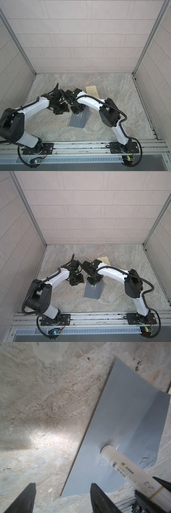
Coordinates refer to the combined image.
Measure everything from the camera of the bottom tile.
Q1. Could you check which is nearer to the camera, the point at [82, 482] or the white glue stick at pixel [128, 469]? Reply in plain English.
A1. The white glue stick at pixel [128, 469], it seems.

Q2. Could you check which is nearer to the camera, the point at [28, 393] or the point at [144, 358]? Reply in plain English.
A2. The point at [28, 393], it seems.

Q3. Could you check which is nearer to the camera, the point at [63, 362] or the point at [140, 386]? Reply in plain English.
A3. The point at [63, 362], it seems.

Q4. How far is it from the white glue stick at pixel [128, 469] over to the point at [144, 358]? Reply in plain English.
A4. Roughly 13.7cm.

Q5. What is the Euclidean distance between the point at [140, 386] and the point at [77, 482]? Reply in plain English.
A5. Best guess: 18.0cm.

